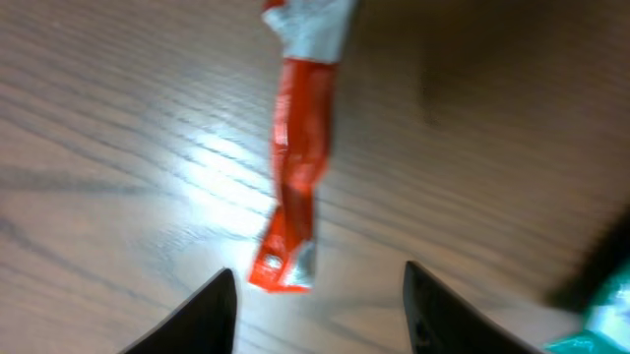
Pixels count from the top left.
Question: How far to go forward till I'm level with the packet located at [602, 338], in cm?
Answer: 3.4 centimeters.

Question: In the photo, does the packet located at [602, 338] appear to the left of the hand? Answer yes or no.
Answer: No.

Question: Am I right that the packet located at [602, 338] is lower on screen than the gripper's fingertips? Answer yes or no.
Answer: Yes.

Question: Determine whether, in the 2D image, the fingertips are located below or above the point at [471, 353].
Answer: Above.

